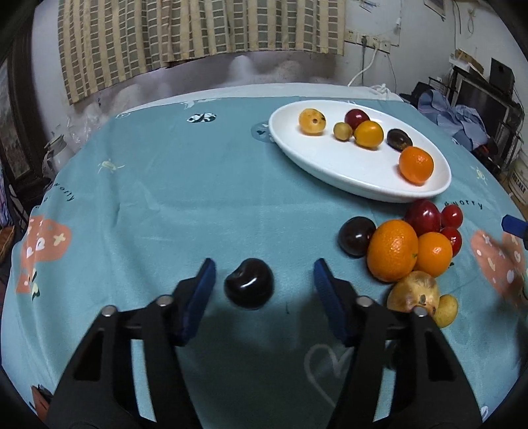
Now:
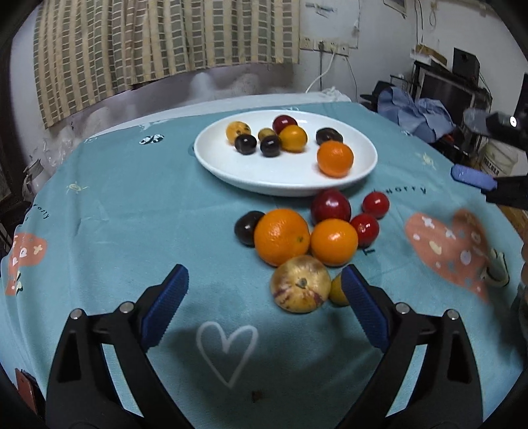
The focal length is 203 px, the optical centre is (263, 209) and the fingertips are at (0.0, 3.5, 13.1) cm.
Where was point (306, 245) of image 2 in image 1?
[416, 259]
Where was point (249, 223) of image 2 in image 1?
[361, 232]
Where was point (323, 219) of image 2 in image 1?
[425, 232]
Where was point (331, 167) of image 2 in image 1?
[415, 174]
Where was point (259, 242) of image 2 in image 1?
[375, 255]
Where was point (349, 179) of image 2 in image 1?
[430, 189]
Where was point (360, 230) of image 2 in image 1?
[452, 244]
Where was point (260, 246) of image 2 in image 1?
[377, 260]
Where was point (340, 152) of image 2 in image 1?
[425, 160]
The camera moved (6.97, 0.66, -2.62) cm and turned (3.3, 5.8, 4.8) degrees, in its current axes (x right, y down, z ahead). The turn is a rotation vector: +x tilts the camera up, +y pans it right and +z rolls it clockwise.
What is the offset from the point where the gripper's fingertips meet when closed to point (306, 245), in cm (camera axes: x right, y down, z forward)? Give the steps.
Same point in image 1: (416, 259)
Lens distortion: too large to triangulate
Depth ≈ 14.8 cm
Right of the camera = (x - centre x) · depth / focal length = (306 - 263) · 14.8 / 203 = 3.1 cm
Down from the camera = (y - centre y) · depth / focal length = (245 - 209) · 14.8 / 203 = 2.6 cm
Offset = (right, down, depth) - fingertips = (3.1, 2.6, 14.8) - (0.0, 3.5, 13.1) = (3.1, -0.9, 1.7) cm
If I closed now, would that point be between the fingertips? no
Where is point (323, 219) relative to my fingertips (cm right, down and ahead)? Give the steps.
Same point in image 1: (425, 232)
Lens distortion: too large to triangulate
Depth ≈ 17.2 cm
Right of the camera ≈ 5.2 cm
Down from the camera ≈ 1.0 cm
Offset = (right, down, depth) - fingertips = (5.2, 1.0, 17.2) - (0.0, 3.5, 13.1) = (5.2, -2.5, 4.1) cm
If I closed now, would that point be between the fingertips? no
